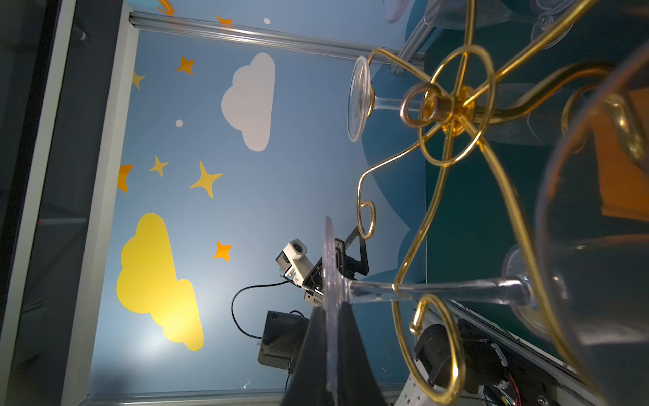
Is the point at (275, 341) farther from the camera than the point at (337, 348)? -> Yes
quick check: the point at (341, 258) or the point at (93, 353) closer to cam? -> point at (341, 258)
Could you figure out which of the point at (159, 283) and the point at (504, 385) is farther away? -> point at (159, 283)
